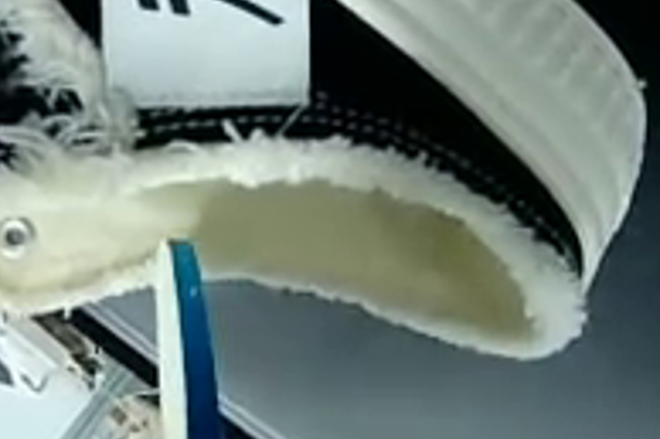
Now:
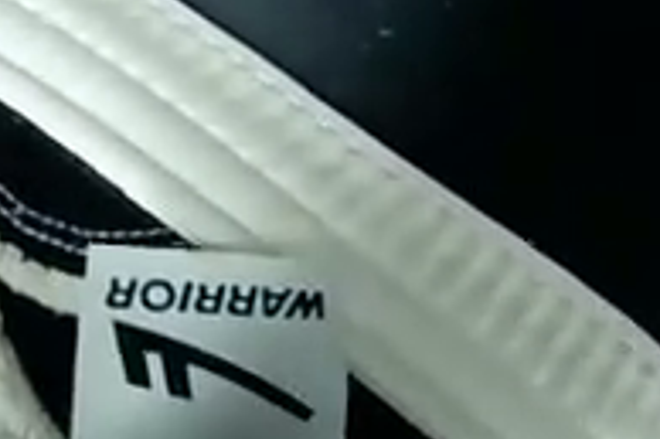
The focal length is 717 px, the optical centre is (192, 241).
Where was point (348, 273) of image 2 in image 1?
out of view
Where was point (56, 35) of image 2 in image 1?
out of view
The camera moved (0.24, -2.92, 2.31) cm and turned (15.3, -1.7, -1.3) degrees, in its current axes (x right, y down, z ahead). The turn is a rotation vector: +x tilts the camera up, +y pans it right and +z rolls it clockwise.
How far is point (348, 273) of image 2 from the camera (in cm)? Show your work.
In image 1: out of view, so can't triangulate
Estimated depth ≈ 9.8 cm
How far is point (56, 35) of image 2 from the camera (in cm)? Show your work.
In image 1: out of view, so can't triangulate
Estimated depth ≈ 11.2 cm
